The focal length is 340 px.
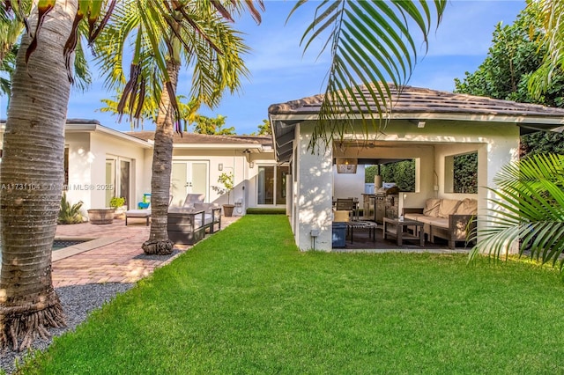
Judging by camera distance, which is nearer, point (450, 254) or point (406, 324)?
point (406, 324)

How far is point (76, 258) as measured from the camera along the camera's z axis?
7.43m

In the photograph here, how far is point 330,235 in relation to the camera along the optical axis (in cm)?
819

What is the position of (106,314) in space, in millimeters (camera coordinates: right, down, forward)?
(-2188, 1585, 4184)

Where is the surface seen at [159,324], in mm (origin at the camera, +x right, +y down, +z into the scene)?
(-1432, 1596, 3916)

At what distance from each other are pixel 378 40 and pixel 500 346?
367 cm

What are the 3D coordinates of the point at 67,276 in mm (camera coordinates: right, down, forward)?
(-3800, 1584, 5953)

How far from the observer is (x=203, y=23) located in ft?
24.9

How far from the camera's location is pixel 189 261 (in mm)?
7145

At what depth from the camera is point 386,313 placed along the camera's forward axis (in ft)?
14.2

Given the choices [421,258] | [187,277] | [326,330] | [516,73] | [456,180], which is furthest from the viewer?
[456,180]

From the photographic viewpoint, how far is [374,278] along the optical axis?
597 cm

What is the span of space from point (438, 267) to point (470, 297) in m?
1.97

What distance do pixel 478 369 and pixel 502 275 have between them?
398cm

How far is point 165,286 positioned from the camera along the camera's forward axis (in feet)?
17.6

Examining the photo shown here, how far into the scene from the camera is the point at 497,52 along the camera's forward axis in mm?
12148

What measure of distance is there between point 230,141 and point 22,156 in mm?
15014

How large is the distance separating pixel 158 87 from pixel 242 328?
2.83 metres

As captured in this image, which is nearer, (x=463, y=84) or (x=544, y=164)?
(x=544, y=164)

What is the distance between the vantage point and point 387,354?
326 cm

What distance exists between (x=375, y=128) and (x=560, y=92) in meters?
12.1

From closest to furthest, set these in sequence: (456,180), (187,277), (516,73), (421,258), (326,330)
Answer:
1. (326,330)
2. (187,277)
3. (421,258)
4. (516,73)
5. (456,180)
